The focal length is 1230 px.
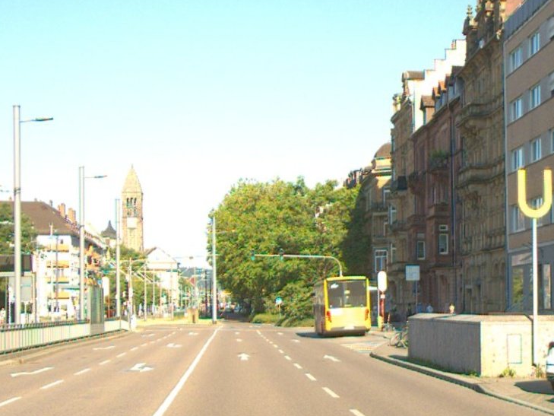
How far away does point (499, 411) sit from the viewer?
18815 mm

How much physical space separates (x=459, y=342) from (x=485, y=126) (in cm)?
5070

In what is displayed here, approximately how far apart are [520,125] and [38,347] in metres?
32.7

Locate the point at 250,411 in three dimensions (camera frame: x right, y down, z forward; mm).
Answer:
(-412, 2960, 18663)

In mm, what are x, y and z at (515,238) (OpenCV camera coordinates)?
(13955, 1694, 71189)

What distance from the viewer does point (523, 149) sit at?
2747 inches

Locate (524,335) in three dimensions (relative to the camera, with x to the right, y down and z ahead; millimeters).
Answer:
(5562, 2712, 27229)

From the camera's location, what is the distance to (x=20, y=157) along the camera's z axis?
154 ft

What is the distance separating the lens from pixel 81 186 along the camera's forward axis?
66.9m

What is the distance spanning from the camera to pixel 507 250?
7325cm

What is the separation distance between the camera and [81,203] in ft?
219

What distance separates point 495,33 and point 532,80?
10834 millimetres

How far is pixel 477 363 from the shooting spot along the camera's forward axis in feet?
91.0

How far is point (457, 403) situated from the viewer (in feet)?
67.6

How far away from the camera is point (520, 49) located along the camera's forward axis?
71.0 meters
